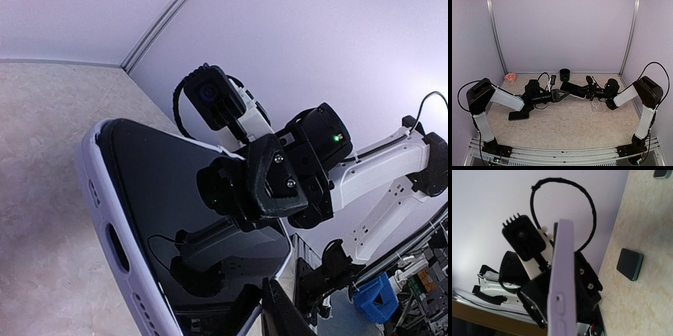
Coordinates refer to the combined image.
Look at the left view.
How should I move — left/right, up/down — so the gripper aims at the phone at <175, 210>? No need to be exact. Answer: 2 cm to the left and 4 cm up to line up with the phone at <175, 210>.
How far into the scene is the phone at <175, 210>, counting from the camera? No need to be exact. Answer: Looks like 7 cm.
